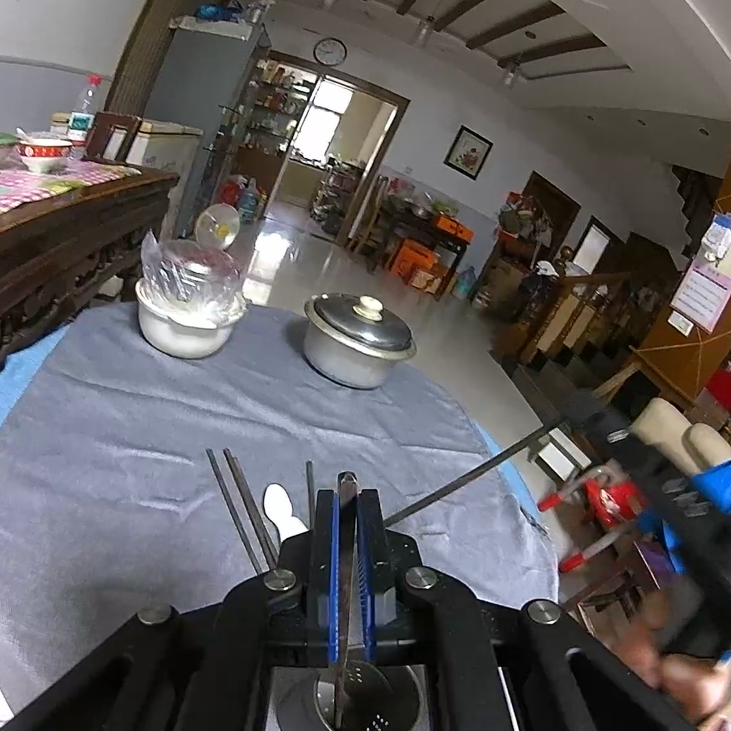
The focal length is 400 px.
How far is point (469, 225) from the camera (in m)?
4.54
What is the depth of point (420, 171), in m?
4.17
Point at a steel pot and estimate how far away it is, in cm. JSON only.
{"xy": [353, 341], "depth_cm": 65.6}
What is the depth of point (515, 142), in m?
3.91
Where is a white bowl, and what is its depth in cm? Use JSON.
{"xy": [173, 338], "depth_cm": 55.0}
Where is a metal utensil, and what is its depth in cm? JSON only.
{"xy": [216, 470], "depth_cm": 44.2}
